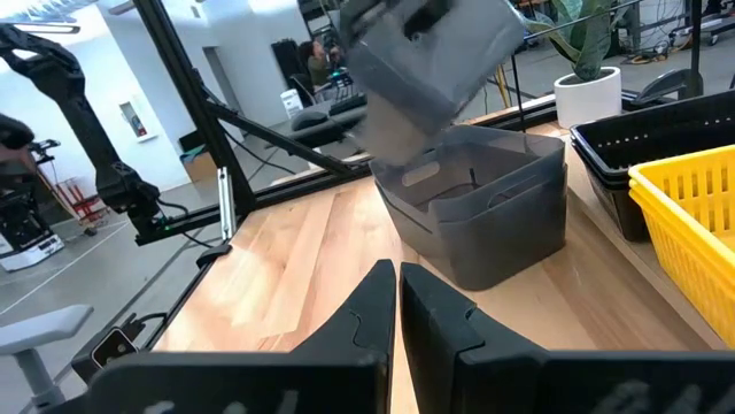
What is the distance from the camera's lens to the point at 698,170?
22.4cm

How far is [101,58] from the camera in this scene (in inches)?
157.37

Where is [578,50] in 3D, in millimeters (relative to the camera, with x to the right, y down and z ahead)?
(334, -249, 580)

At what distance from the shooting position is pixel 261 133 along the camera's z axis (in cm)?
73.5

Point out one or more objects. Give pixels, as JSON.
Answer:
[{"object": "large dark grey basket", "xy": [427, 48]}]

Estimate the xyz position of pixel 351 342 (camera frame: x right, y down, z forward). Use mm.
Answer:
(-2, 22, 60)

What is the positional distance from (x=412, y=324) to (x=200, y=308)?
1.587ft

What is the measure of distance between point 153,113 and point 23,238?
5.788 ft

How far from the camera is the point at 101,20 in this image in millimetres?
3886

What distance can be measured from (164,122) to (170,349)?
4611mm

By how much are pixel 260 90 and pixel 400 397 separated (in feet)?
14.78

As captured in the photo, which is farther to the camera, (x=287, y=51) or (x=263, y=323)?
(x=287, y=51)

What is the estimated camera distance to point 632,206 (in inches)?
9.64

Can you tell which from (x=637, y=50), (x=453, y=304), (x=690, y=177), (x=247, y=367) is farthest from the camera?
(x=637, y=50)

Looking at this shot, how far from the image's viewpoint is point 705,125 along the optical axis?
12.11 inches

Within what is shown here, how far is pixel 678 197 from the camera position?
0.23 metres

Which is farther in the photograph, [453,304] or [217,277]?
[217,277]

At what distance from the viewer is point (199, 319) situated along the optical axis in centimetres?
47.2
